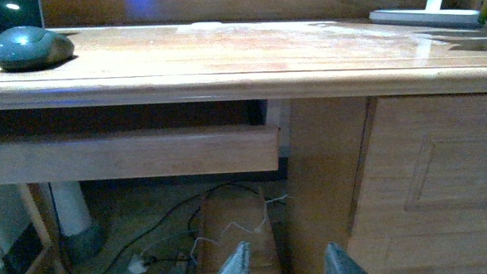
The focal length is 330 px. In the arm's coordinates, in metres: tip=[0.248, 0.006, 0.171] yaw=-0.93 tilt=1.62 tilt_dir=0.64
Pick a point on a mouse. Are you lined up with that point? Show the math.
Mouse: pixel (31, 46)
Where the gripper would land if lowered straight down: (283, 268)
Gap right in the image: about -0.242 m
Gap up in the image: about 0.283 m
Image right, in the arm's axes = (cos(yaw), sin(yaw)) = (cos(-0.93), sin(-0.93)) = (0.598, -0.802)
Image up, in the arm's axes = (-sin(yaw), cos(yaw)) = (0.802, 0.598)
Move = gap right * image right + gap up * image up = -0.242 * (0.598, -0.802) + 0.283 * (0.802, 0.598) = (0.082, 0.363) m
Goal = tip + move = (0.248, 0.006) + (0.082, 0.363) = (0.330, 0.369) m
Length of the move = sqrt(0.082^2 + 0.363^2) = 0.372 m
Lined up (within 0.02 m)? 0.372 >= 0.02, so no
